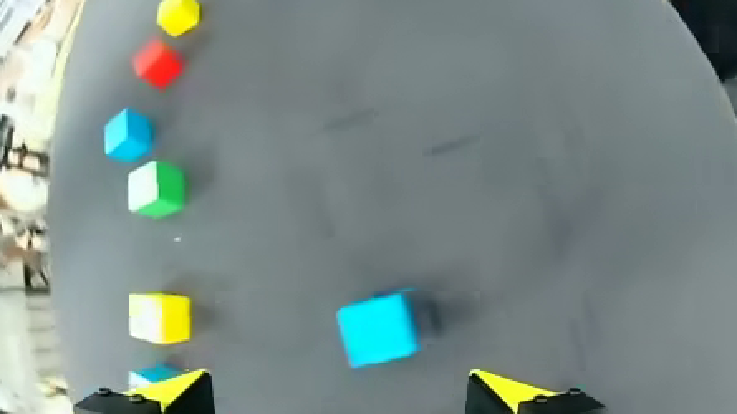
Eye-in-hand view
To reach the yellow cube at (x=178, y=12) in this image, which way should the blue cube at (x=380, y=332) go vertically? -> up
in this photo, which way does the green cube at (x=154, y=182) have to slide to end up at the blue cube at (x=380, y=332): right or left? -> right
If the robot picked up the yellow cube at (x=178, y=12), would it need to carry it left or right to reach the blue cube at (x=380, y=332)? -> right
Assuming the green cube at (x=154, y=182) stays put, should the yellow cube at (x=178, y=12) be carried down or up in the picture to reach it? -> down
